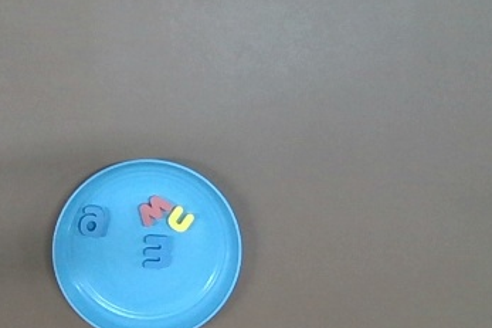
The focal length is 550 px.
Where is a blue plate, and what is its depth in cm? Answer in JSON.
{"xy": [146, 234], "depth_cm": 58.9}
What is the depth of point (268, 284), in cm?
60.4
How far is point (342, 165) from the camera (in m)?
0.59
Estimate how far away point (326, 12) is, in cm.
56.5
